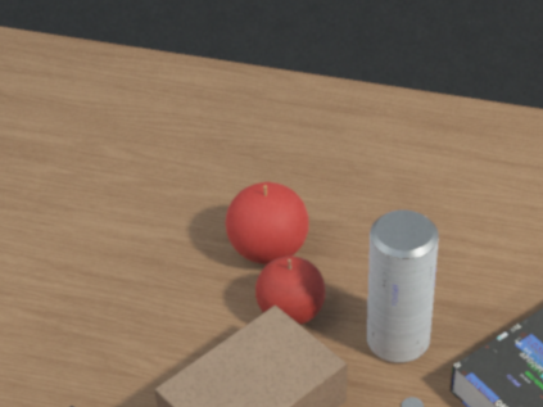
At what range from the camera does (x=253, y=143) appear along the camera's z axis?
1227 mm

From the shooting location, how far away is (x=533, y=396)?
945mm

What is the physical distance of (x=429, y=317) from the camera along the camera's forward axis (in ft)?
3.258

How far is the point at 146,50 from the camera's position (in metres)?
1.345

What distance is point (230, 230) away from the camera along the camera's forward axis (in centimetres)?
107.8

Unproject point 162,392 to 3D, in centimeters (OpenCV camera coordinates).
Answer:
(-8.4, 14.6, 94.2)

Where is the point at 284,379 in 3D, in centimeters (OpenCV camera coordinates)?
(1.0, 13.7, 94.7)

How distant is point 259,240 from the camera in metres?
1.061

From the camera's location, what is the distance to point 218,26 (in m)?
2.957

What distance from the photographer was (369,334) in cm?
101.6

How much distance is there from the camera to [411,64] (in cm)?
282.2
